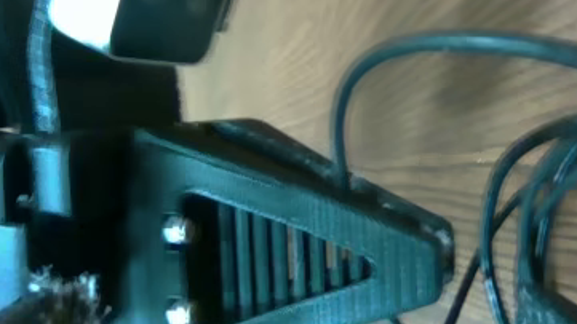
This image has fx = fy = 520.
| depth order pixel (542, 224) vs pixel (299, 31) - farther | pixel (299, 31) |
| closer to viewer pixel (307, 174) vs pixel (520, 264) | pixel (307, 174) |
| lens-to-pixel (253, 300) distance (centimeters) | 14 |
